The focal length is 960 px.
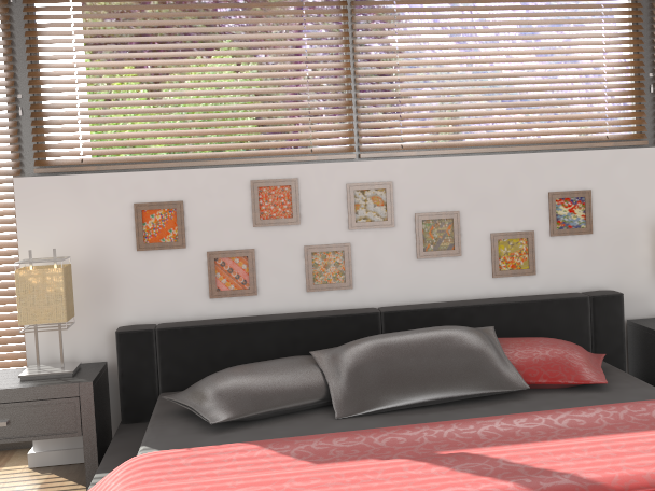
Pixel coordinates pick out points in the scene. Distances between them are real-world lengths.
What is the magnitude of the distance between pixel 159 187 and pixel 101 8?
0.87 m

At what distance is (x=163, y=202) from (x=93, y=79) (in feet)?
2.26

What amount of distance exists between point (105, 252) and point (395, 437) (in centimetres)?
171

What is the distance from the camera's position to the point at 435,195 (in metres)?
4.17

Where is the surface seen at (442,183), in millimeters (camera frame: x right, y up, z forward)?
(505, 273, 4176)

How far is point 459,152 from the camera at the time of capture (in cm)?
444

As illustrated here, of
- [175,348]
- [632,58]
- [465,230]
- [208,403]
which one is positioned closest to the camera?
[208,403]

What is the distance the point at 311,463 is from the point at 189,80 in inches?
85.0

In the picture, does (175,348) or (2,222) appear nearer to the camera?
(175,348)

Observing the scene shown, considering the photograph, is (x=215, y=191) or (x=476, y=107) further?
(x=476, y=107)

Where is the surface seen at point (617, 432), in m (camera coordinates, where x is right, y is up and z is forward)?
(0.87, -0.56, 2.81)

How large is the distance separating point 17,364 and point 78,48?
1409 millimetres

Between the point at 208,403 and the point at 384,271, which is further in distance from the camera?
the point at 384,271

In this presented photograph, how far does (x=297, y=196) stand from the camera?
411 cm

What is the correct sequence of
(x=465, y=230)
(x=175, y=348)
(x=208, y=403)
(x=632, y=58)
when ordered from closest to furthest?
1. (x=208, y=403)
2. (x=175, y=348)
3. (x=465, y=230)
4. (x=632, y=58)

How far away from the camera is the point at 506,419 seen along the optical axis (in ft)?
9.78

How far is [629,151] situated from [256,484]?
2554 mm

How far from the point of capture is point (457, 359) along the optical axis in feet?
11.3

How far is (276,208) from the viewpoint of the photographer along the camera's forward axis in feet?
13.5

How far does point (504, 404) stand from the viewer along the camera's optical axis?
3341 millimetres

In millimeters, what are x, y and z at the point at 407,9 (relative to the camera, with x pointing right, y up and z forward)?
(372, 1096, 4393)

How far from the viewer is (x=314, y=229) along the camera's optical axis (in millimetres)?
4136

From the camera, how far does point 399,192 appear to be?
13.7 feet
